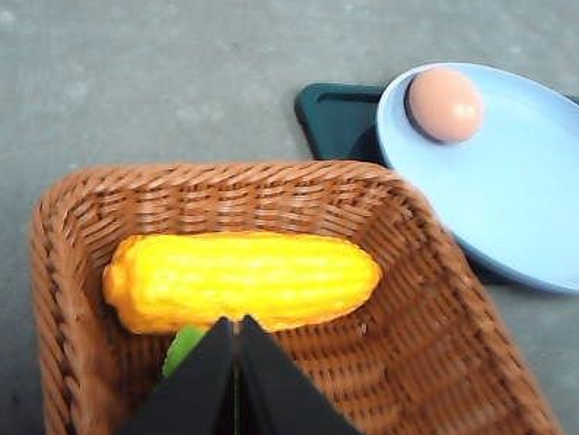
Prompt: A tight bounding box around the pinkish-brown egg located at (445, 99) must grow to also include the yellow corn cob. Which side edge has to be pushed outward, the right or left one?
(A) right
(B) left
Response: (B)

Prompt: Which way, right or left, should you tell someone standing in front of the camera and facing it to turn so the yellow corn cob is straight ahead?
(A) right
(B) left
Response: (A)

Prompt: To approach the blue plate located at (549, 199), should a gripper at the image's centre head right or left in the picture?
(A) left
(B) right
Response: (B)

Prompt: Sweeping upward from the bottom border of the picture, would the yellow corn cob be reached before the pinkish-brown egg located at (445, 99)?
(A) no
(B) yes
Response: (B)

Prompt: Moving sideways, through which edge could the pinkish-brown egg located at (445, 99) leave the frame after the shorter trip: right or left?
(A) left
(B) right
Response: (B)

